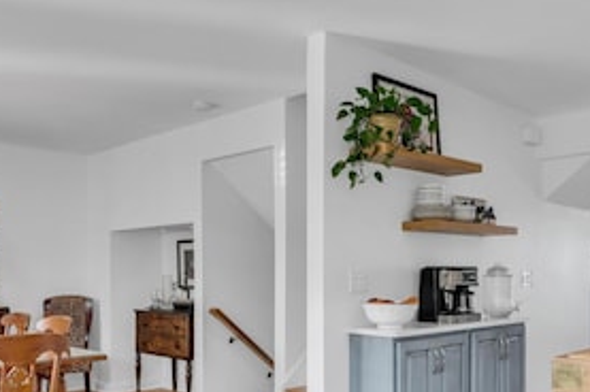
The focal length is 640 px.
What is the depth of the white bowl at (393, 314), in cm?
329.5
